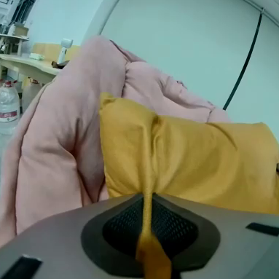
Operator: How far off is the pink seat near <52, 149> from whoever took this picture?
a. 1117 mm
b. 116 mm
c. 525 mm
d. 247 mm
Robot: b
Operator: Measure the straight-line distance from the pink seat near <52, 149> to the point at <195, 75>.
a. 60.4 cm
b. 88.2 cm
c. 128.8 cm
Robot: c
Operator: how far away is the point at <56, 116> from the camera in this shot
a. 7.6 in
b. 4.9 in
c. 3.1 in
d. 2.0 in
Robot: b
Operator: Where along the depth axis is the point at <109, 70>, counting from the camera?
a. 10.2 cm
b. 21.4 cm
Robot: b
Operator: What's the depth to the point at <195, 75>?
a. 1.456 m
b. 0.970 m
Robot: b
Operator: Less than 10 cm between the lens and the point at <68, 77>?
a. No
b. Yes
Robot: a
